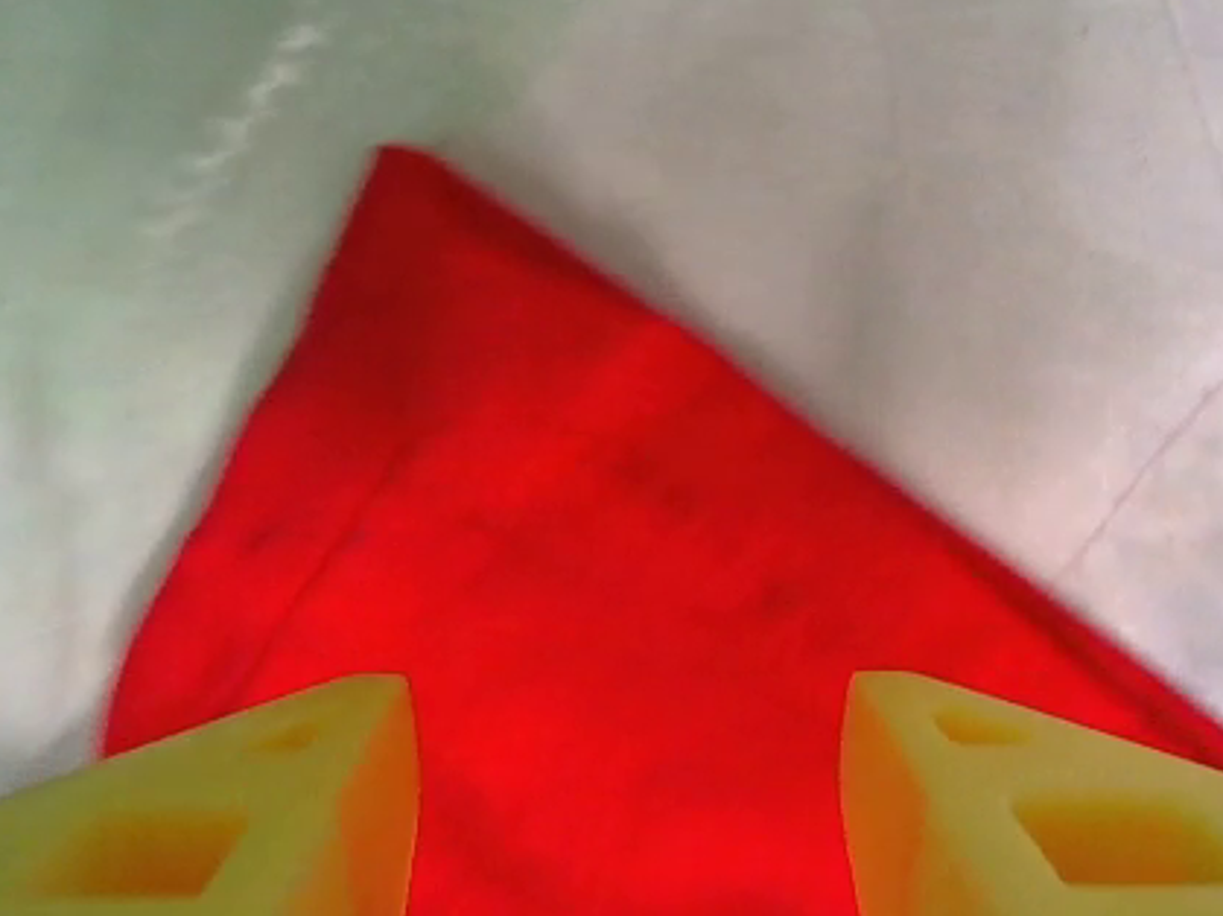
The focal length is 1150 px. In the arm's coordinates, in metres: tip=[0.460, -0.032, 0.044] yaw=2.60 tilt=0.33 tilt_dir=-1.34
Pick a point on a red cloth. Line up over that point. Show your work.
Red cloth: at (509, 488)
Going straight down, the gripper lands at: (686, 584)
Gap right in the image ≈ -0.020 m
Gap up in the image ≈ 0.009 m
Image right, in the arm's axes = (cos(yaw), sin(yaw)) = (cos(2.60), sin(2.60)) = (-0.857, 0.516)
Image up, in the arm's axes = (-sin(yaw), cos(yaw)) = (-0.516, -0.857)
Move = gap right × image right + gap up × image up = -0.020 × (-0.857, 0.516) + 0.009 × (-0.516, -0.857) = (0.012, -0.018) m
New position = tip + move = (0.460, -0.032) + (0.012, -0.018) = (0.472, -0.050) m
Distance to move = √(0.012² + (-0.018)²) = 0.022 m
Lined up before moving (within 0.02 m)? 0.022 ≥ 0.02, so no
